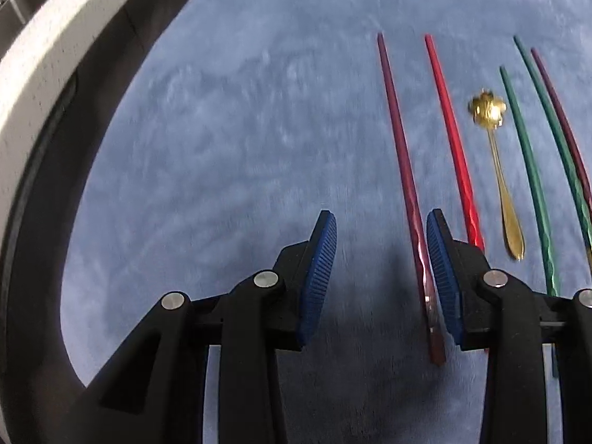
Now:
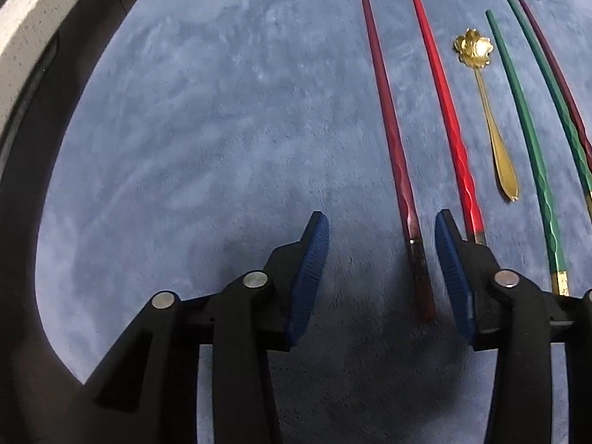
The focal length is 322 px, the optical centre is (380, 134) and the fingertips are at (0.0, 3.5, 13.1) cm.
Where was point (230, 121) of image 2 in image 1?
[257, 183]
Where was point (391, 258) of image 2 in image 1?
[407, 311]
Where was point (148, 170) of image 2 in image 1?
[177, 225]
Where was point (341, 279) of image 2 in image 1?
[363, 330]
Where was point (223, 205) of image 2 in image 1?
[252, 262]
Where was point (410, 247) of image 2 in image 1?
[425, 302]
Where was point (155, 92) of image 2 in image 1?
[180, 146]
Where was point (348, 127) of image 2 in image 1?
[369, 191]
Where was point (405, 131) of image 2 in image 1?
[422, 195]
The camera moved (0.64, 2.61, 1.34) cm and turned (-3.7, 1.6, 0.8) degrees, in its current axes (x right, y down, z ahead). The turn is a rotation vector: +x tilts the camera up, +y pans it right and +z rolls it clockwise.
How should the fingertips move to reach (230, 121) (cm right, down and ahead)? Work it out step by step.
Same point in image 1: (257, 183)
Lens distortion: too large to triangulate
Depth ≈ 17.3 cm
Right of the camera ≈ -8.7 cm
Down from the camera ≈ -0.8 cm
Offset = (right, down, depth) - fingertips = (-8.7, -0.8, 17.3) - (0.0, 3.5, 13.1) = (-8.7, -4.3, 4.2) cm
Between the fingers? no
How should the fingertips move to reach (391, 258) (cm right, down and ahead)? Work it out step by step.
Same point in image 1: (407, 311)
Lens distortion: too large to triangulate
Depth ≈ 14.8 cm
Right of the camera ≈ 0.6 cm
Down from the camera ≈ 6.0 cm
Offset = (right, down, depth) - fingertips = (0.6, 6.0, 14.8) - (0.0, 3.5, 13.1) = (0.6, 2.5, 1.7) cm
Between the fingers? no
